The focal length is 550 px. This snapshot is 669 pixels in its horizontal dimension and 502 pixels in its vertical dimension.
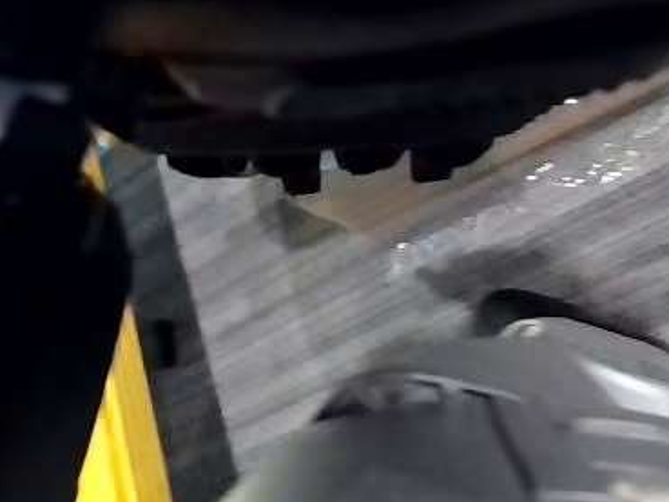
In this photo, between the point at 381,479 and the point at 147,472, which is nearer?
the point at 381,479

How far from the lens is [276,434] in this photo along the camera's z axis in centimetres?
74.5

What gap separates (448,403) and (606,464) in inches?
1.34

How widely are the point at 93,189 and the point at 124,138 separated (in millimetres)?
11

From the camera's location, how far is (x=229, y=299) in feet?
2.634

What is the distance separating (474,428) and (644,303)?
554mm

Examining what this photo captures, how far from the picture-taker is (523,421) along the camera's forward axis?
133mm

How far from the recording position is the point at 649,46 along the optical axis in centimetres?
6.8

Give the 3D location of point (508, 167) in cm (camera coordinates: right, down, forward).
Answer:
(20.1, -9.4, 66.5)

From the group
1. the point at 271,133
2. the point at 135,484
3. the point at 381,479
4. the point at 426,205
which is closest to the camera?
the point at 271,133

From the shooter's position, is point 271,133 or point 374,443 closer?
point 271,133

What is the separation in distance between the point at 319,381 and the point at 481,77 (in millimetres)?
692

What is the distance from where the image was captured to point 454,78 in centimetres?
6.7

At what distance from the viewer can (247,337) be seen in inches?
30.82

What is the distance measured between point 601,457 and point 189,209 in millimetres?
793

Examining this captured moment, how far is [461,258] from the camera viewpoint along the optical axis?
674 mm

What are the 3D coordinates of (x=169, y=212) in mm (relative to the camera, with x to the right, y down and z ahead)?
(-266, -59, 868)

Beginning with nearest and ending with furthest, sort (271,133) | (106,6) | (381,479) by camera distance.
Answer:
(106,6) → (271,133) → (381,479)

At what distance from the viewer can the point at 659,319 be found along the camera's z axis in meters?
0.595

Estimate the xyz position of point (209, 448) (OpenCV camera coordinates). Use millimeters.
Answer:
(-177, 286, 759)

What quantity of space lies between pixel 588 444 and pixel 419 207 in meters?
0.585

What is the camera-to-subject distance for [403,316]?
694mm
